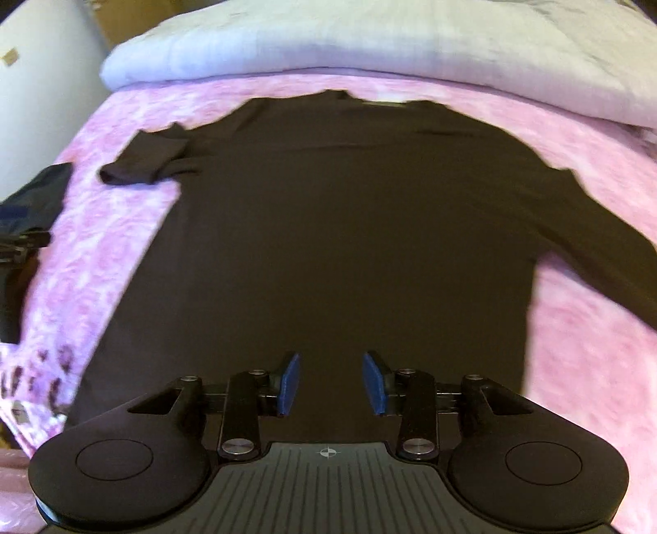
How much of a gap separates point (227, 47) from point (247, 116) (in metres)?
0.235

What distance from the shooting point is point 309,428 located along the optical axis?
0.247 meters

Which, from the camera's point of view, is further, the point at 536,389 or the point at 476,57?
the point at 476,57

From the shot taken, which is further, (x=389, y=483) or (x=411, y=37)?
(x=411, y=37)

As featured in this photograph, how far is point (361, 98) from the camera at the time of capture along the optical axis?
416 mm

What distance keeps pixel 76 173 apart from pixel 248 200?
1.681ft

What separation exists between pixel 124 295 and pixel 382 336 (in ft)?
1.030

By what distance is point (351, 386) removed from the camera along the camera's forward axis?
0.257 metres

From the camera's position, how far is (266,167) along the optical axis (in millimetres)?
382

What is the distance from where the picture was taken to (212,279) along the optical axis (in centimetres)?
32.6

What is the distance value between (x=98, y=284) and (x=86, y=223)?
161 mm

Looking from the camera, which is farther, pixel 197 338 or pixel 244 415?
pixel 197 338

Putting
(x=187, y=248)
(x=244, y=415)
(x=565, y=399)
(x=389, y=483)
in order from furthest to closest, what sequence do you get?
(x=187, y=248), (x=565, y=399), (x=244, y=415), (x=389, y=483)

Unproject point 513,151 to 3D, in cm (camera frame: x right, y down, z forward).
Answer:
(25.6, -17.7, 31.9)

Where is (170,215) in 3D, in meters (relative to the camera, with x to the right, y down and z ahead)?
(-0.201, -0.097, 0.380)

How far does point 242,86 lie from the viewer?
1.662ft

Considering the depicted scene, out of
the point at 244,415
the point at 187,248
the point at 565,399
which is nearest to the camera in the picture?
the point at 244,415

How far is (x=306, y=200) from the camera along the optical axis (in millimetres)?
345

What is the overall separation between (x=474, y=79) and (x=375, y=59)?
6.99 inches

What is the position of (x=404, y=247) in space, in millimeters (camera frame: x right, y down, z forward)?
(86, -39, 300)

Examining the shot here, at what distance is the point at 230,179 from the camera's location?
1.258 feet

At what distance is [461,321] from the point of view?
26.2 cm

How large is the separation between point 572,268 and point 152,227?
53.4cm
